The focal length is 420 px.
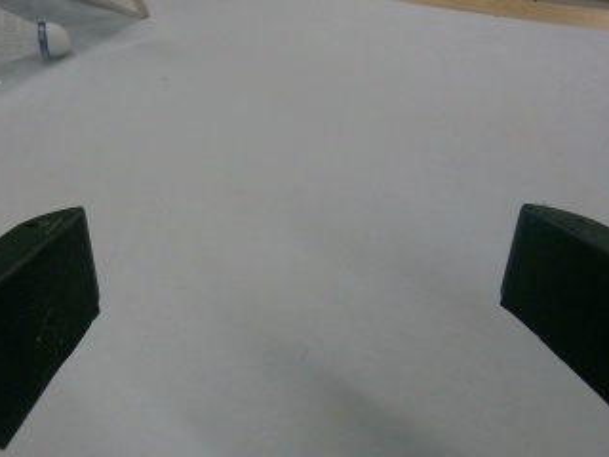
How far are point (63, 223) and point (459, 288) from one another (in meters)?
0.15

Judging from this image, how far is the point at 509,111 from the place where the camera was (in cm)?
25.9

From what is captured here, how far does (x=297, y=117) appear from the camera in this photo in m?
0.26

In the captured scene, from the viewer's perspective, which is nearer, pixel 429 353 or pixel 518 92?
pixel 429 353

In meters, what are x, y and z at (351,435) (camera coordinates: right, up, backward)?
(0.015, -0.068, -0.138)

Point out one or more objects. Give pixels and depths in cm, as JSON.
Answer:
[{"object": "shuttlecock", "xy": [10, 39], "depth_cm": 31.7}]

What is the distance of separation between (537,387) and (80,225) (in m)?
0.15

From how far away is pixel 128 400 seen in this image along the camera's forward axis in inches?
5.77

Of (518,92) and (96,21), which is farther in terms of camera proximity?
(96,21)

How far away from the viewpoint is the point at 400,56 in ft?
1.03

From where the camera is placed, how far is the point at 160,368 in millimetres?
154

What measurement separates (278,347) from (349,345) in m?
0.03

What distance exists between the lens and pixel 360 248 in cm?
19.1

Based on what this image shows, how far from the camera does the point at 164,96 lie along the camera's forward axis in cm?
29.0

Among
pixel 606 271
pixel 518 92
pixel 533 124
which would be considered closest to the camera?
pixel 606 271

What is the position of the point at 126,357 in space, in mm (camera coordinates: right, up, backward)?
(-71, -51, -158)

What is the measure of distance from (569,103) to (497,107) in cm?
4.2

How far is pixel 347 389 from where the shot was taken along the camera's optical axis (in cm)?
14.9
